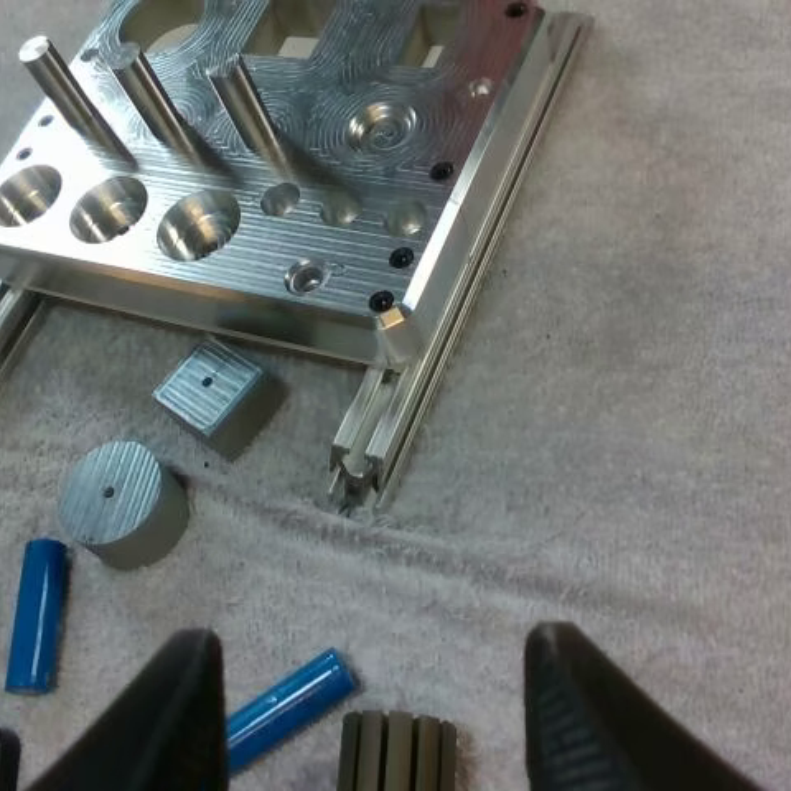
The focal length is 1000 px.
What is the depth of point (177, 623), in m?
0.422
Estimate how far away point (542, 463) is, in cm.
40.9
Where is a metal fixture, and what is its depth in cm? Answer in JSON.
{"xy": [333, 231], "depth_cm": 42.8}
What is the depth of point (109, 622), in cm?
43.4
